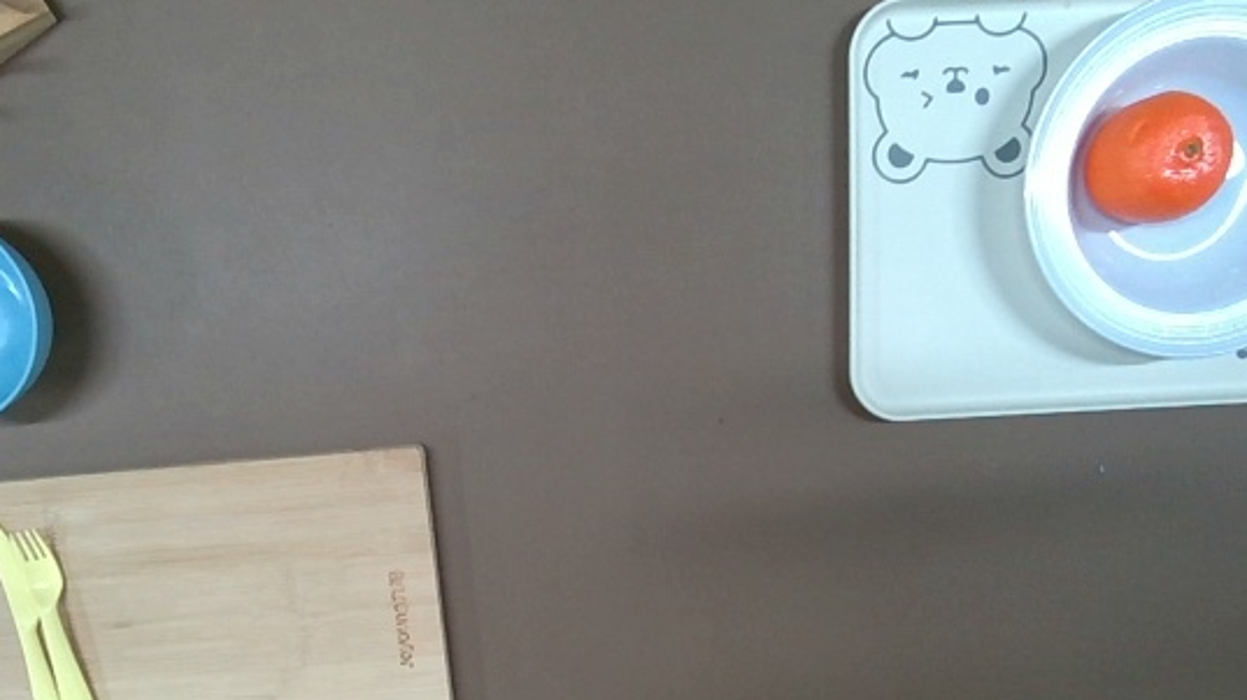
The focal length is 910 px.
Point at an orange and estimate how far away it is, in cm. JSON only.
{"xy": [1159, 156], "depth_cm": 53.2}
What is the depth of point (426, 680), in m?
0.63
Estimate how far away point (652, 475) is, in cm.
61.7
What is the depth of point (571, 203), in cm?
58.8
